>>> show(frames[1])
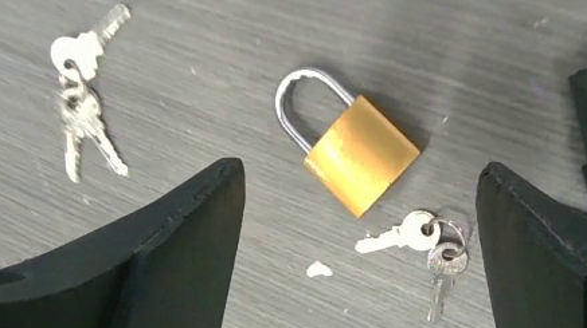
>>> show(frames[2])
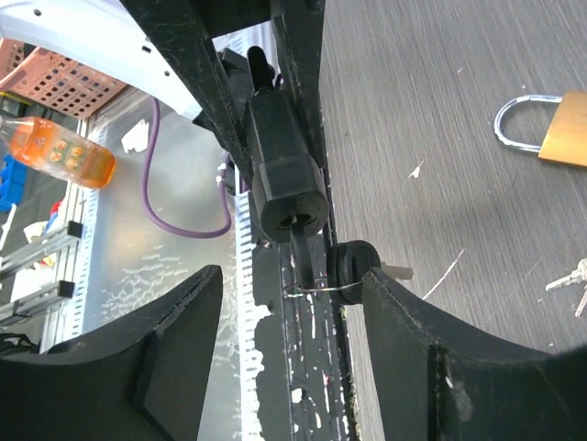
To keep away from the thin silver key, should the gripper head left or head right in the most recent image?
left
